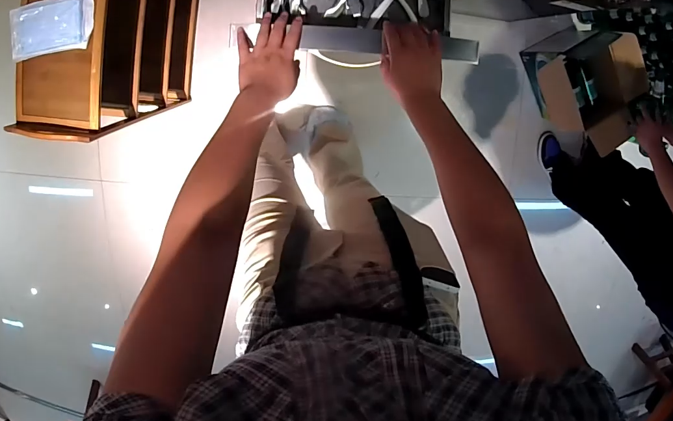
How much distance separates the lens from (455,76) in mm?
1352

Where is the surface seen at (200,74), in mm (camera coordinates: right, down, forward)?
(-471, -461, 1261)

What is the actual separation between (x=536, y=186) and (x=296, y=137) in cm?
98.5

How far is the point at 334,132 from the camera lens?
1310 mm

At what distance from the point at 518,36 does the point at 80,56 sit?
4.665 ft

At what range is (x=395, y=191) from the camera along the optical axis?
1332 millimetres

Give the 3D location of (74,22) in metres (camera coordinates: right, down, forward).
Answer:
(-0.534, -0.363, 0.610)

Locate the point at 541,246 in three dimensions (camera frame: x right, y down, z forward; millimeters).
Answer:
(960, 192, 1696)

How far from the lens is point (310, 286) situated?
47.3cm

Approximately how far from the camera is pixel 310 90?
1.289 m

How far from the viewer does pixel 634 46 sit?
93.0 centimetres

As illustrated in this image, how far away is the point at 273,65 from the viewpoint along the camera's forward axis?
19.96 inches

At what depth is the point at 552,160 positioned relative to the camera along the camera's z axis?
4.661 feet

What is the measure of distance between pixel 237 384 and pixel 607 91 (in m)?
1.443

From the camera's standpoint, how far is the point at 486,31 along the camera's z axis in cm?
129.5

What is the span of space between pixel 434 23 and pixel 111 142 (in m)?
1.202

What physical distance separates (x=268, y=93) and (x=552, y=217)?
1406 mm
